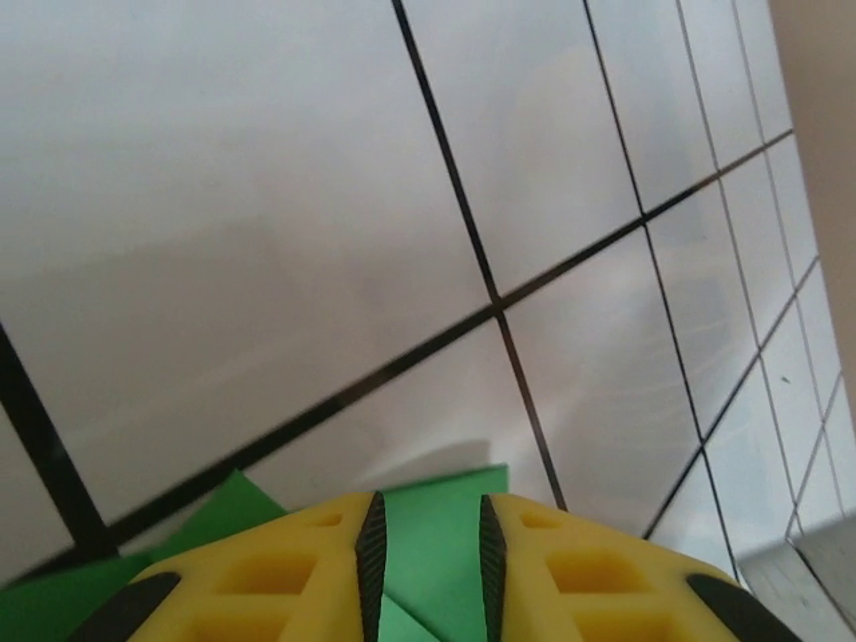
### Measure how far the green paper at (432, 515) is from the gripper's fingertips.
Approximately 2.5 cm.

